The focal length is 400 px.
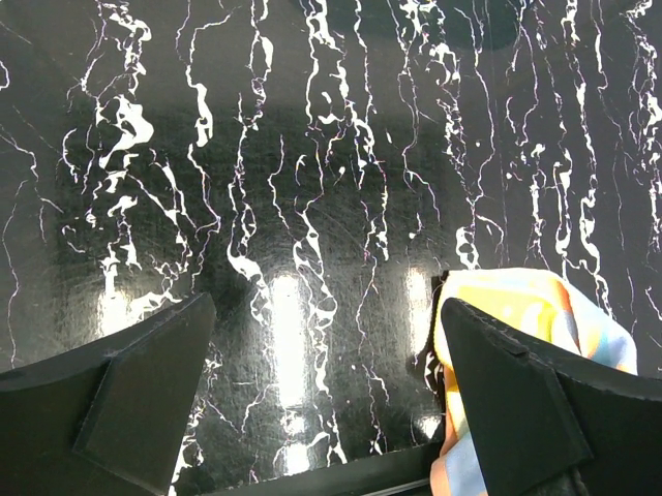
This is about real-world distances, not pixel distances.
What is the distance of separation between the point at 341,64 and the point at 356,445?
1.130 ft

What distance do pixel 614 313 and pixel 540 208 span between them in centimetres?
15.9

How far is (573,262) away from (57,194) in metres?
0.50

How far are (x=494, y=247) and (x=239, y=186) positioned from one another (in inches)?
10.29

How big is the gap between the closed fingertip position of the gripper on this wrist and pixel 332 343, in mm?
210

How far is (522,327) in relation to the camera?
1.362 ft

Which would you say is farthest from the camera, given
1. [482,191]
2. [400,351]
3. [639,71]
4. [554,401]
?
[639,71]

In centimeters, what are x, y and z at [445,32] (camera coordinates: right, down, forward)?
(11.6, -22.6, 41.2)

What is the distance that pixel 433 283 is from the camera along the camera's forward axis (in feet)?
1.27

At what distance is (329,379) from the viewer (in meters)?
0.35

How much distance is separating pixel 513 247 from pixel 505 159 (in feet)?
0.31

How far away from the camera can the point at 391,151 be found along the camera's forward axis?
1.252 ft

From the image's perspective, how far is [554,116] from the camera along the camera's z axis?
45.3cm

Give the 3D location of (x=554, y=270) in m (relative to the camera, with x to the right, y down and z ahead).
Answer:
(0.243, 0.020, 0.438)

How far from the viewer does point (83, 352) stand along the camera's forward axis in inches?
3.41

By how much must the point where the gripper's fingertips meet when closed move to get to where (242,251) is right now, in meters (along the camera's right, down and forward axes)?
(-0.072, -0.020, 0.182)

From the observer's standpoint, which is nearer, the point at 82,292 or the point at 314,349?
the point at 82,292

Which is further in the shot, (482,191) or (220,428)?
(482,191)

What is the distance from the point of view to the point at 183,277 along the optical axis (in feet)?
1.03

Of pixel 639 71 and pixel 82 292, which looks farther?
pixel 639 71

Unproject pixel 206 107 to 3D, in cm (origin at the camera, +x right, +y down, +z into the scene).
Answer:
(-10.3, -11.8, 32.9)

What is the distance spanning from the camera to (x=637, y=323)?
47.5 cm

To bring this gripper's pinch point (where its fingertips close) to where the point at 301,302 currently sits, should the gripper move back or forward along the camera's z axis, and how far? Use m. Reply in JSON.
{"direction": "forward", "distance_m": 0.195}

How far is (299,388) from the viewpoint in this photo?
13.34 inches

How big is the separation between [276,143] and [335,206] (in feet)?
0.24

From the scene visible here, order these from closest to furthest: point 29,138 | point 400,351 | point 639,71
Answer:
point 29,138
point 400,351
point 639,71

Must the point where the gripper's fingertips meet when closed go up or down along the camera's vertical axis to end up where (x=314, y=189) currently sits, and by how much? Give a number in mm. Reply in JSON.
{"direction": "up", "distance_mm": 74}
